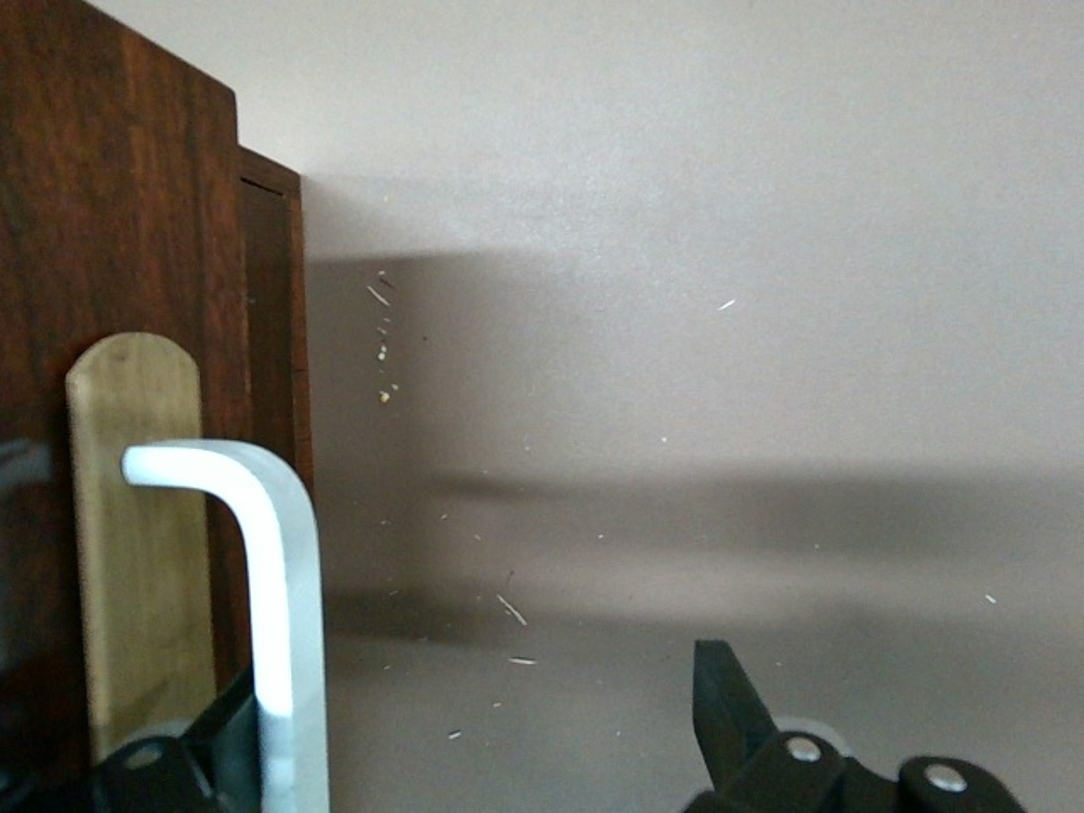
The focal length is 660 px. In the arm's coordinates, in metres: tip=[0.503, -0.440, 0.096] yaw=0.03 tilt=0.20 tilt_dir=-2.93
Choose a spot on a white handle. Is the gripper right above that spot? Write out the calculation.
White handle: at (280, 559)
Spot straight below the gripper: (574, 533)
Offset right in the picture ≈ -0.028 m
Offset up in the picture ≈ 0.043 m, ignoring height (the point only appears below the landing spot because of the viewpoint)
Picture right, in the arm's axes = (cos(yaw), sin(yaw)) = (cos(0.03), sin(0.03)) = (1.000, 0.030)
Picture up, in the arm's axes = (-sin(yaw), cos(yaw)) = (-0.030, 1.000)
Move = offset right × picture right + offset up × picture up = -0.028 × (1.000, 0.030) + 0.043 × (-0.030, 1.000) = (-0.029, 0.042) m
New position = tip + move = (0.503, -0.440) + (-0.029, 0.042) = (0.474, -0.398) m
Length of the move = √((-0.029)² + 0.042²) = 0.051 m
Lined up (within 0.02 m)? 0.051 ≥ 0.02, so no
